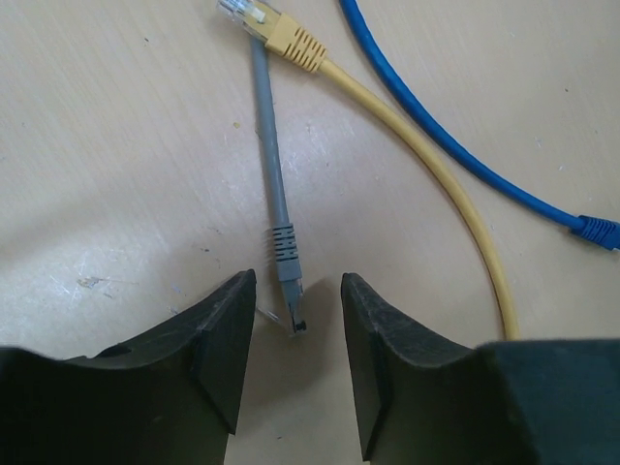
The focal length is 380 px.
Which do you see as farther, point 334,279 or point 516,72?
point 516,72

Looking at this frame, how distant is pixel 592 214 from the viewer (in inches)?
7.73

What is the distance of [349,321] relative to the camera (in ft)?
0.308

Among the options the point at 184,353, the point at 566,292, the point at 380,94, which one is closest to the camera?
the point at 184,353

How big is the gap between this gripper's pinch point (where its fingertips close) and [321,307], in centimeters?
1.7

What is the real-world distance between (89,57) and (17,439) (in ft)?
0.461

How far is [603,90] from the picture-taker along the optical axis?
0.198 metres

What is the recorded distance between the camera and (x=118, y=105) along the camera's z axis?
13.5 cm

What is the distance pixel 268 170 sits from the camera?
0.481 feet

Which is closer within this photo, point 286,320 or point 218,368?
point 218,368

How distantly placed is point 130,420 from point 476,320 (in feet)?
0.536

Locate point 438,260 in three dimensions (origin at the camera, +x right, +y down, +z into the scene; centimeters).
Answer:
(5.7, 1.0, 17.1)

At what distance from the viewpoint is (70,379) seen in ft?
0.126

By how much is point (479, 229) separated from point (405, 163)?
47 mm

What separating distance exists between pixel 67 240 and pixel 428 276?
14.4 cm

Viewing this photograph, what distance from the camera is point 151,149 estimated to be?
138mm

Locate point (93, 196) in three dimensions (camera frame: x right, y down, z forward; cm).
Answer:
(-7.8, -1.5, 13.3)

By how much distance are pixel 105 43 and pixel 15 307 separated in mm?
97

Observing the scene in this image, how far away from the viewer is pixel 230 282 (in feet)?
0.412

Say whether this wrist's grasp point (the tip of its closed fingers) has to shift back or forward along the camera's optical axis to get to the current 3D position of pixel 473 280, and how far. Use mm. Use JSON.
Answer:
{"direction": "forward", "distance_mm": 27}

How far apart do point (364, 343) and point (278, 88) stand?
0.111m

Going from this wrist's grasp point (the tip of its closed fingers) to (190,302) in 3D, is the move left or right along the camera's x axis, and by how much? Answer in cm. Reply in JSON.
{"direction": "left", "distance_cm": 4.0}

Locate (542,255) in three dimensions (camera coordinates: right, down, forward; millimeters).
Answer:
(115, 9, 188)

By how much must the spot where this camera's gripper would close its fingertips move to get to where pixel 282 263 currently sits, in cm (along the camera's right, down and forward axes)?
(-0.6, -0.7, -0.6)

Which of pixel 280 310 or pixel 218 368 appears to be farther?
pixel 280 310

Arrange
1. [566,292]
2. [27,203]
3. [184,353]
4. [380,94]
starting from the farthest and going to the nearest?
[566,292] → [380,94] → [27,203] → [184,353]

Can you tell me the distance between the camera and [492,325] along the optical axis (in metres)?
0.180
